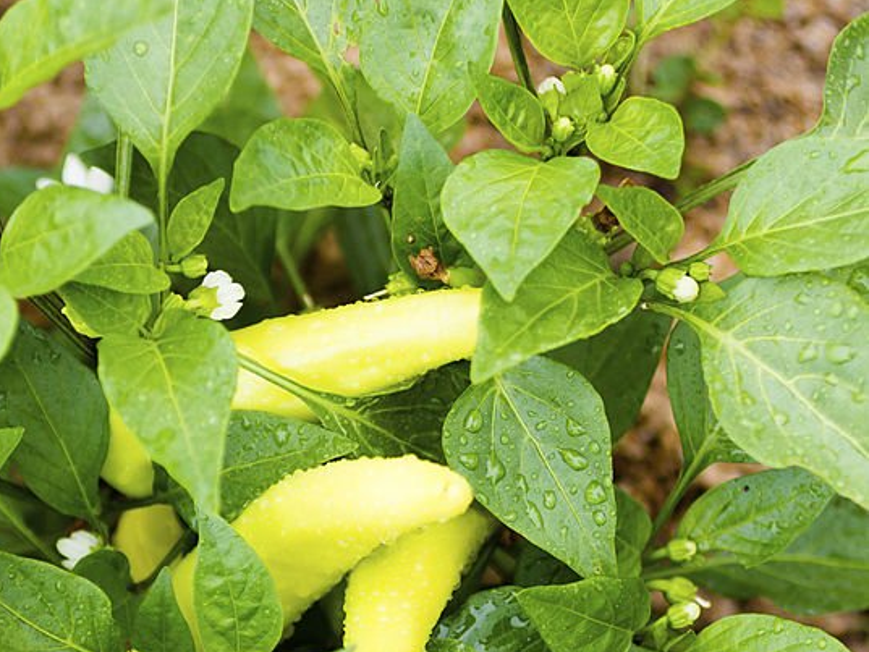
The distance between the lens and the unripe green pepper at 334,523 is 0.628 m.
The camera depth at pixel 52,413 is 0.644 m.
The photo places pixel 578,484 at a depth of 0.610 m.
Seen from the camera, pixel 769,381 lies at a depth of 0.598 m.
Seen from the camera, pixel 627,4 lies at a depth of 0.607 m.
